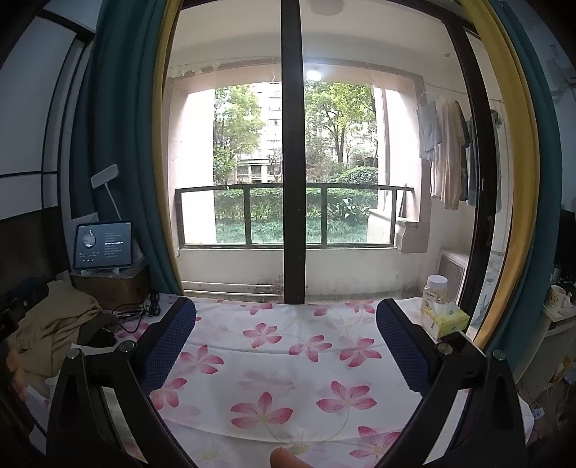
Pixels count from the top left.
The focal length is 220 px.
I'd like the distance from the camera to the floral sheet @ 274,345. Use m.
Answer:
Around 0.51 m.
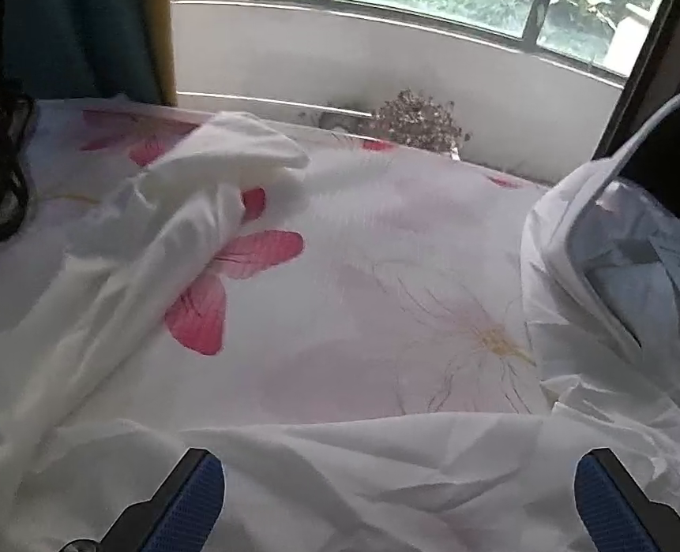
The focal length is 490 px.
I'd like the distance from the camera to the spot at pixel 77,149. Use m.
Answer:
Around 0.26 m.
